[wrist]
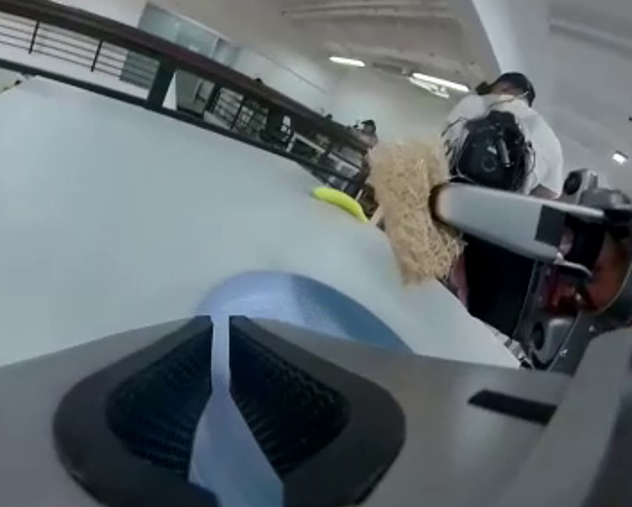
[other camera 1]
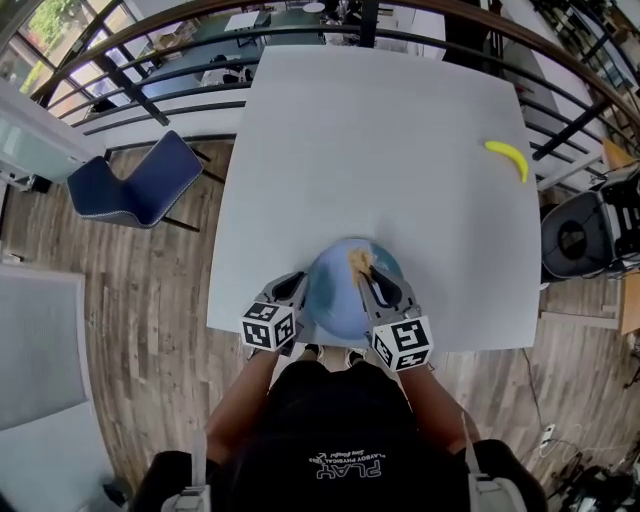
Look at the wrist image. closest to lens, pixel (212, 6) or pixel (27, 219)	pixel (27, 219)
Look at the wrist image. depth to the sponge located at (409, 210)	178 mm
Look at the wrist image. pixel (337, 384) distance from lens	85 mm
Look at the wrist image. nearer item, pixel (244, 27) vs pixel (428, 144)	pixel (428, 144)
